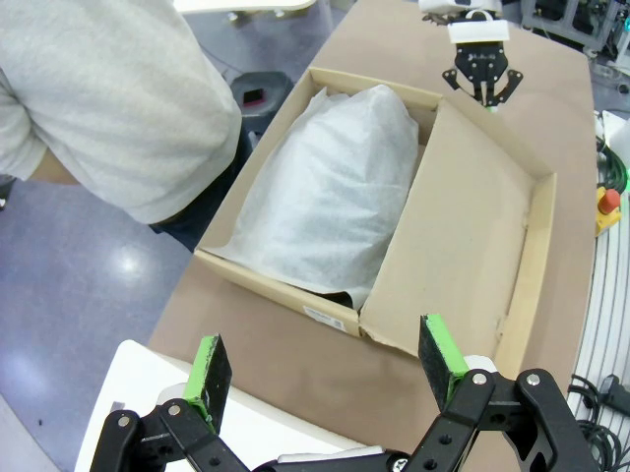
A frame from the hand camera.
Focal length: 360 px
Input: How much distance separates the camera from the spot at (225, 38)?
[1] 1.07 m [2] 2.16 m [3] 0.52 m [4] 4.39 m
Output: 2
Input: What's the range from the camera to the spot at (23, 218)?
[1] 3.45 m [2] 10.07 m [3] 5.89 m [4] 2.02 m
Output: 4
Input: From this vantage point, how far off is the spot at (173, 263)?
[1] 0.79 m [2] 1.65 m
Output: 2
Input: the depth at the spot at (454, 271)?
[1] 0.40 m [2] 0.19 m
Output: 1
